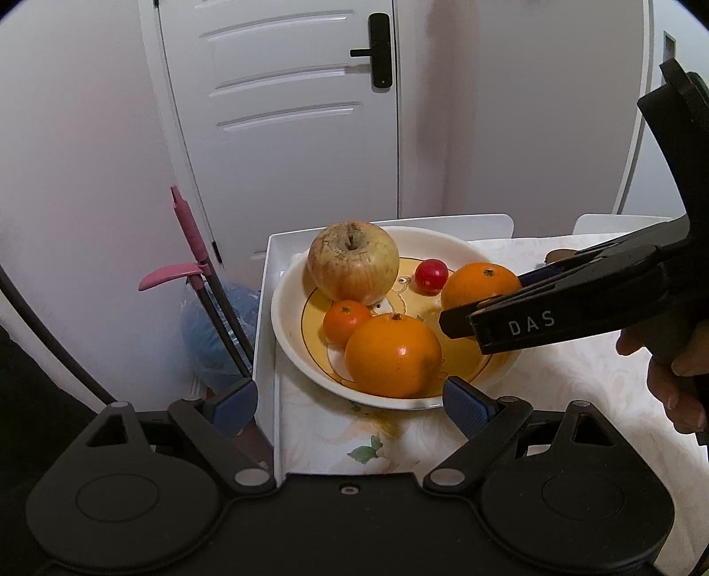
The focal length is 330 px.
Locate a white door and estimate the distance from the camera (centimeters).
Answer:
(288, 110), 95.1 centimeters

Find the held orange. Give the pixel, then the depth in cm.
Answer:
[479, 283], 19.4 cm

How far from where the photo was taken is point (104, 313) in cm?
59.5

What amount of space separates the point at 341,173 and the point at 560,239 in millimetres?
932

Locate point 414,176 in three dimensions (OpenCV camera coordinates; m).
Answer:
(0.242, -0.499, 1.180)

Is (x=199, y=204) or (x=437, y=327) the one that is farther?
(x=199, y=204)

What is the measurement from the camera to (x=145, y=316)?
782 mm

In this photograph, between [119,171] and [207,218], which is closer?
[119,171]

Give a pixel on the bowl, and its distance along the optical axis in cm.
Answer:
(288,309), 26.0 cm

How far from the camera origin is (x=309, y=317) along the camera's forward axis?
0.896 feet

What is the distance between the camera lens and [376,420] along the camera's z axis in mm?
208

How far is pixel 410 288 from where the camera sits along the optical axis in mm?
299

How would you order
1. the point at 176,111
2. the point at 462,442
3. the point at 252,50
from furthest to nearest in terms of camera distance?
the point at 176,111 > the point at 252,50 > the point at 462,442

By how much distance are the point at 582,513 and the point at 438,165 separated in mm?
1293

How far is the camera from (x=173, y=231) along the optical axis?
3.322 ft

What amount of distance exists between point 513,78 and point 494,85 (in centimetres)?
9.8

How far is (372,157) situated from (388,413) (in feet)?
3.57

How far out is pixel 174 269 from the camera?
1.396 ft

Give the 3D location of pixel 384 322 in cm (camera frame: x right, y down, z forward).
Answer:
(2.0, 0.9, 19.9)

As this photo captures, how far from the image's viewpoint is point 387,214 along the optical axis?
1282mm
